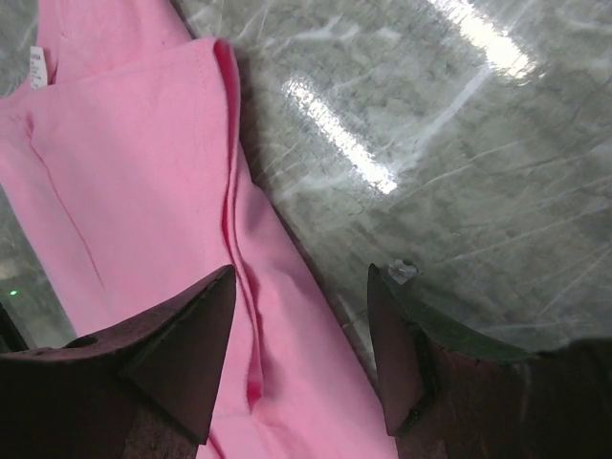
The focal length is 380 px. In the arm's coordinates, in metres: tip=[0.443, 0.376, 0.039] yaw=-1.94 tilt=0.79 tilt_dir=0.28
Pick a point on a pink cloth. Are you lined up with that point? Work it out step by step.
Pink cloth: at (132, 193)
Going straight down, the gripper lands at: (324, 260)
Error right in the image ≈ -0.118 m
Error up in the image ≈ 0.021 m
Image right, in the arm's axes = (cos(yaw), sin(yaw)) = (cos(-1.94), sin(-1.94)) = (-0.361, -0.933)
Image up, in the arm's axes = (-sin(yaw), cos(yaw)) = (0.933, -0.361)
Move = error right × image right + error up × image up = -0.118 × (-0.361, -0.933) + 0.021 × (0.933, -0.361) = (0.062, 0.103) m
New position = tip + move = (0.443, 0.376) + (0.062, 0.103) = (0.505, 0.479) m
Length of the move = √(0.062² + 0.103²) = 0.120 m
Lined up (within 0.02 m)? 0.120 ≥ 0.02, so no
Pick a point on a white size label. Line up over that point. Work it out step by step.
White size label: at (39, 80)
Going straight down, the gripper lands at: (324, 260)
Error right in the image ≈ -0.203 m
Error up in the image ≈ 0.086 m
Image right, in the arm's axes = (cos(yaw), sin(yaw)) = (cos(-1.94), sin(-1.94)) = (-0.361, -0.933)
Image up, in the arm's axes = (-sin(yaw), cos(yaw)) = (0.933, -0.361)
Move = error right × image right + error up × image up = -0.203 × (-0.361, -0.933) + 0.086 × (0.933, -0.361) = (0.154, 0.158) m
New position = tip + move = (0.443, 0.376) + (0.154, 0.158) = (0.597, 0.534) m
Length of the move = √(0.154² + 0.158²) = 0.221 m
Lined up already (within 0.02 m)? 0.221 ≥ 0.02, so no
